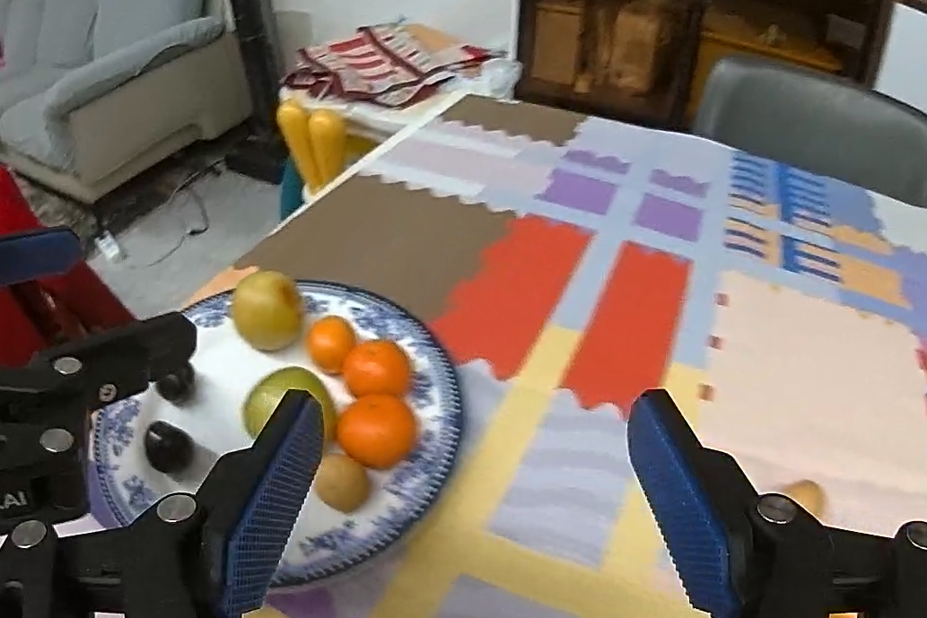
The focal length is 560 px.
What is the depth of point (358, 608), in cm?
20.8
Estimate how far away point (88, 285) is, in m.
0.428
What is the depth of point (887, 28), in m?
0.811
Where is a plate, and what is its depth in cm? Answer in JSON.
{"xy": [330, 543], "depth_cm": 22.3}
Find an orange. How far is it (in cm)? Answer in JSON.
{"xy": [375, 425], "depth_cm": 25.6}
